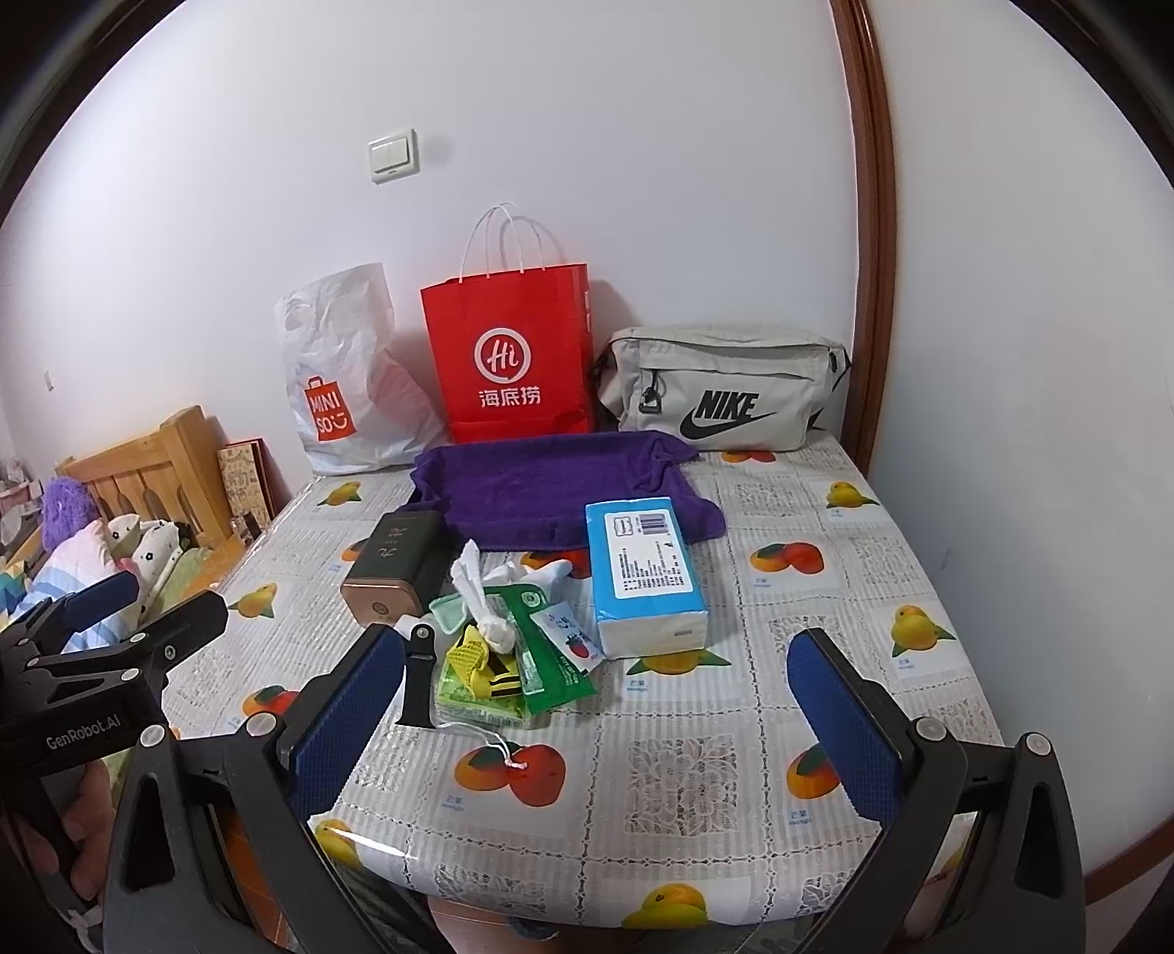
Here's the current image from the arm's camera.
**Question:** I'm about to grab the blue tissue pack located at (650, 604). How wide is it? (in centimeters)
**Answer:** The real-world width of the blue tissue pack located at (650, 604) is close to 8.6 cm.

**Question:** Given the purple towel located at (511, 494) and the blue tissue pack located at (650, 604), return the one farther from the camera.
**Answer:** Of the purple towel located at (511, 494) and the blue tissue pack located at (650, 604), the more distant from the viewpoint is the purple towel.

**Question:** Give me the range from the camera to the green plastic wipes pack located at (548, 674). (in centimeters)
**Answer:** Measured from the camera, the green plastic wipes pack located at (548, 674) is 31.3 cm away.

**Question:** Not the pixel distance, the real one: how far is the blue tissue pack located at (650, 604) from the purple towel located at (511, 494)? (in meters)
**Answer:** Between the blue tissue pack located at (650, 604) and the purple towel located at (511, 494), the distance is 0.301 m.

